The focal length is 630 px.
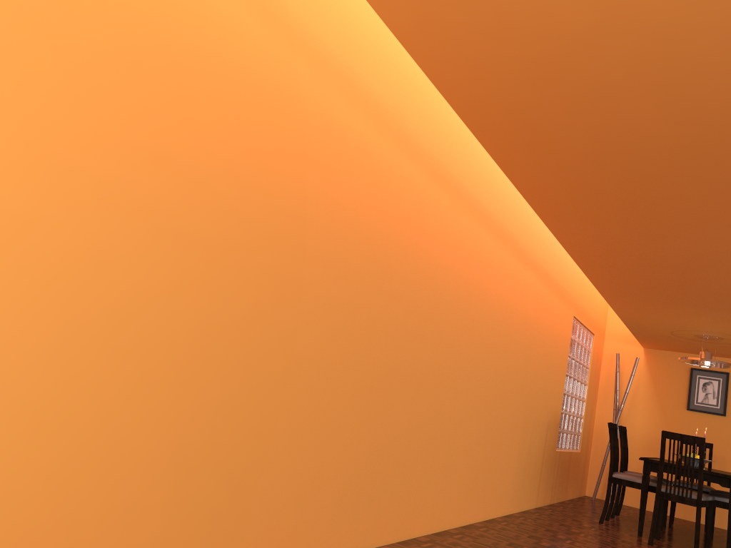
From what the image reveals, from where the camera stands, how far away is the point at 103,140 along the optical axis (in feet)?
5.04

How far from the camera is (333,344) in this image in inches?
97.2

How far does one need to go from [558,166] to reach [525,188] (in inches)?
12.9

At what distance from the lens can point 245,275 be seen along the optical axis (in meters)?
2.01

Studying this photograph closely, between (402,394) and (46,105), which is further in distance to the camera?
(402,394)

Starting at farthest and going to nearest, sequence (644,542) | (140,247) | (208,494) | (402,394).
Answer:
(644,542) > (402,394) > (208,494) > (140,247)

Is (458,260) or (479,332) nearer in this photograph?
(458,260)

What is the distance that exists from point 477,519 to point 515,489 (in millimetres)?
792

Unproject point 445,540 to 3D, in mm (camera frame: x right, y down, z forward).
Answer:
(417, 1397, 3317)

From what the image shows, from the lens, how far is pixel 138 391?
1680 mm

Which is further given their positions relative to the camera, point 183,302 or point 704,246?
point 704,246

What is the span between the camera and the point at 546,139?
236 cm

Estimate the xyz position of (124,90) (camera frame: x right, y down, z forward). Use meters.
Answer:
(-0.60, -0.46, 1.58)

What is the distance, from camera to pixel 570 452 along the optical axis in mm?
6192

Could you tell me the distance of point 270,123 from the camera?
2.06m

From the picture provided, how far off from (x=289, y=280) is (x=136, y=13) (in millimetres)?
962

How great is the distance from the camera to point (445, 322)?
338 cm

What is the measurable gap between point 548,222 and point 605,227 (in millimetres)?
279

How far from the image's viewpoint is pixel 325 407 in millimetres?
2453

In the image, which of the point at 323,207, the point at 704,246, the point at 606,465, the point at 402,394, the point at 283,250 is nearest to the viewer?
the point at 283,250

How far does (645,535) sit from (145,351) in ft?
15.0

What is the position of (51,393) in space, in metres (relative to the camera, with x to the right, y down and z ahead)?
(-0.73, 0.28, 1.47)

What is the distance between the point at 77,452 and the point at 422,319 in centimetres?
189
